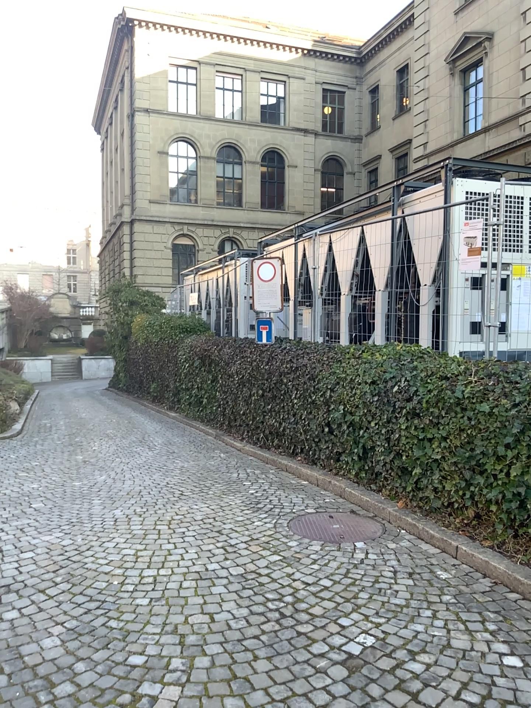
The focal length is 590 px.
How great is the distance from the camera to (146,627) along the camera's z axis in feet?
9.96

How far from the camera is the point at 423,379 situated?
4781 millimetres

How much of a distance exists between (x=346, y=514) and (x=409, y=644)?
1.92m

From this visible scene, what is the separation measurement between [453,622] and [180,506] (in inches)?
99.3

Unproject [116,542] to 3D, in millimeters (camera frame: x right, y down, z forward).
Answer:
(-1040, 1374, 4160)

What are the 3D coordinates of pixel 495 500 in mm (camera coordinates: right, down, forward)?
(1526, 1021, 3922)

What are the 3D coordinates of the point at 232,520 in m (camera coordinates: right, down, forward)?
(-0.25, 1.36, 4.63)

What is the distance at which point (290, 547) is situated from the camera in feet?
13.4

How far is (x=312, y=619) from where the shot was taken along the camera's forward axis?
311 cm

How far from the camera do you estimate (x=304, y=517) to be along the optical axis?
470 centimetres

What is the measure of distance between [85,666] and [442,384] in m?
3.09

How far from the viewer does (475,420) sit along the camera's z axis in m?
4.19

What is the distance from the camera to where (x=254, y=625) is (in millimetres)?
3064

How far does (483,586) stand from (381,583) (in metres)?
0.58

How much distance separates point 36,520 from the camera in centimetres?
453

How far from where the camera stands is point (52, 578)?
359 centimetres
